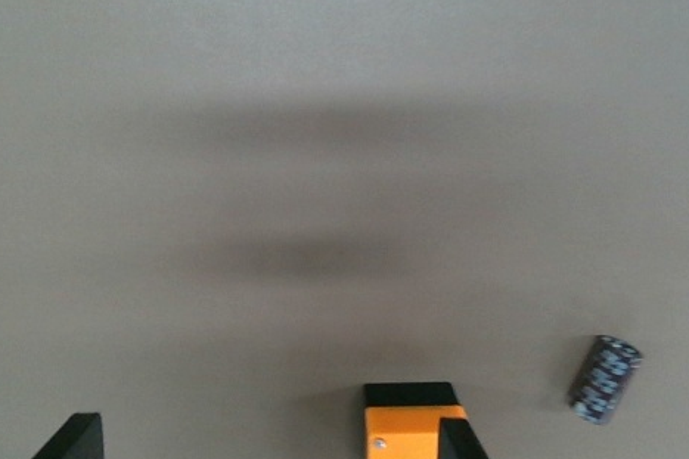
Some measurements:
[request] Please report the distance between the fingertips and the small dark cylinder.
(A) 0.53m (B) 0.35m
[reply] B
